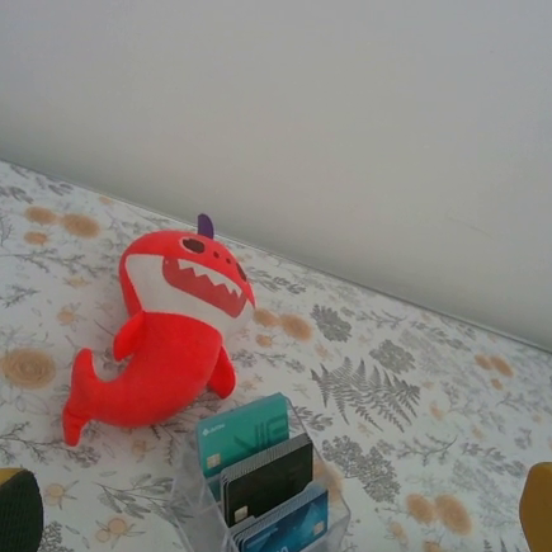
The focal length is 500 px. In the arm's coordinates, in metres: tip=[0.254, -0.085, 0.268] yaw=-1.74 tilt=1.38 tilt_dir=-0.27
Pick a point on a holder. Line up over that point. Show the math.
Holder: pixel (202, 527)
Where the gripper would land: below the image
Offset right in the image ≈ 0.056 m
Offset up in the image ≈ 0.116 m
Image right, in the arm's axes = (cos(yaw), sin(yaw)) = (cos(-1.74), sin(-1.74)) = (-0.168, -0.986)
Image up, in the arm's axes = (-sin(yaw), cos(yaw)) = (0.986, -0.168)
Move = offset right * image right + offset up * image up = 0.056 * (-0.168, -0.986) + 0.116 * (0.986, -0.168) = (0.105, -0.075) m
Goal = tip + move = (0.254, -0.085) + (0.105, -0.075) = (0.359, -0.160) m
Length of the move = sqrt(0.105^2 + (-0.075)^2) = 0.129 m
Already lined up (within 0.02 m)? 0.129 >= 0.02, so no
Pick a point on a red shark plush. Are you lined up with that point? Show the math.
Red shark plush: pixel (188, 292)
Where the gripper would land: below the image
Offset right in the image ≈ 0.005 m
Offset up in the image ≈ 0.279 m
Image right, in the arm's axes = (cos(yaw), sin(yaw)) = (cos(-1.74), sin(-1.74)) = (-0.168, -0.986)
Image up, in the arm's axes = (-sin(yaw), cos(yaw)) = (0.986, -0.168)
Move = offset right * image right + offset up * image up = 0.005 * (-0.168, -0.986) + 0.279 * (0.986, -0.168) = (0.274, -0.052) m
Goal = tip + move = (0.254, -0.085) + (0.274, -0.052) = (0.528, -0.137) m
Length of the move = sqrt(0.274^2 + (-0.052)^2) = 0.279 m
Lined up (within 0.02 m)? 0.279 >= 0.02, so no
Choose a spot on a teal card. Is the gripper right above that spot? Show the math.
Teal card: pixel (236, 434)
Where the gripper would land: below the image
Offset right in the image ≈ 0.065 m
Offset up in the image ≈ 0.173 m
Image right, in the arm's axes = (cos(yaw), sin(yaw)) = (cos(-1.74), sin(-1.74)) = (-0.168, -0.986)
Image up, in the arm's axes = (-sin(yaw), cos(yaw)) = (0.986, -0.168)
Move = offset right * image right + offset up * image up = 0.065 * (-0.168, -0.986) + 0.173 * (0.986, -0.168) = (0.160, -0.093) m
Goal = tip + move = (0.254, -0.085) + (0.160, -0.093) = (0.414, -0.178) m
Length of the move = sqrt(0.160^2 + (-0.093)^2) = 0.185 m
Lined up (within 0.02 m)? 0.185 >= 0.02, so no
